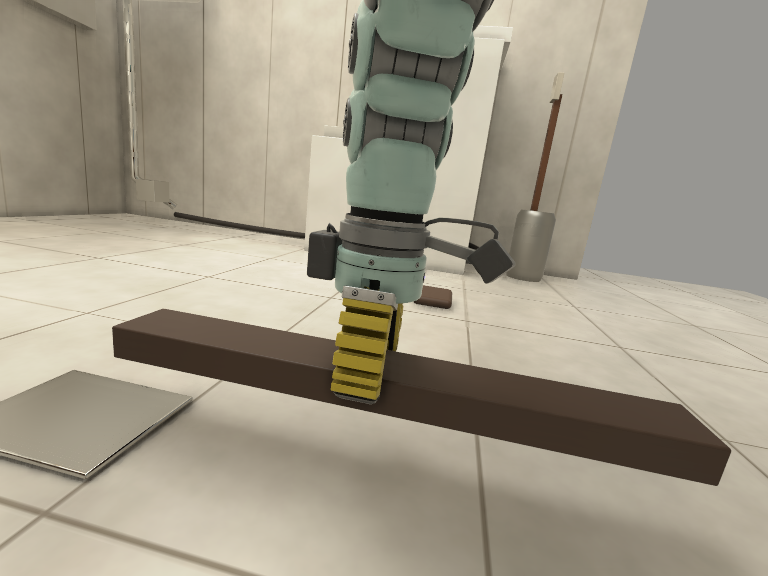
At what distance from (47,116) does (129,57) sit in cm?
38.1

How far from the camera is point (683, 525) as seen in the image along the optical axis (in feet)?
1.019

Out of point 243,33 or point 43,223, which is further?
point 243,33

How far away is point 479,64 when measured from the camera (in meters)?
1.131

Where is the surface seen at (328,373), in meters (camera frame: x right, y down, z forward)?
(-0.043, 0.067, 0.292)

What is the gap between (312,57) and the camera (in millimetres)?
1472

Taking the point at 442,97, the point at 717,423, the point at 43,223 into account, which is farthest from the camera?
the point at 43,223

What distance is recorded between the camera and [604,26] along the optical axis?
1.273m

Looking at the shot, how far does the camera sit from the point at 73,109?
147.2 cm

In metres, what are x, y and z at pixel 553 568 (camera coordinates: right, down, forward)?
(0.118, 0.195, 0.259)

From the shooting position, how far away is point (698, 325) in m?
0.986

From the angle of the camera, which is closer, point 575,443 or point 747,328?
point 575,443

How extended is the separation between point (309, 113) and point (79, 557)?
5.141ft

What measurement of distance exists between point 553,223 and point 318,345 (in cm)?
116.8

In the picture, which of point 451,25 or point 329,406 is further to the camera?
point 329,406

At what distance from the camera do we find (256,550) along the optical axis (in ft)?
0.807

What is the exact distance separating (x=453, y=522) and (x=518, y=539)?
48 millimetres

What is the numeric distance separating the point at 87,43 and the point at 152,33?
243mm

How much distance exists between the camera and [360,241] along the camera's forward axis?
0.261 meters

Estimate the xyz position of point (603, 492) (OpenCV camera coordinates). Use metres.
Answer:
(0.198, 0.185, 0.337)

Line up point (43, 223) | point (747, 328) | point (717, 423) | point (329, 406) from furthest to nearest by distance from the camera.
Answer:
point (43, 223), point (747, 328), point (717, 423), point (329, 406)

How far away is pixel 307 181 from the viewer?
5.200 ft

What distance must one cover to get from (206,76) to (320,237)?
1.691 meters
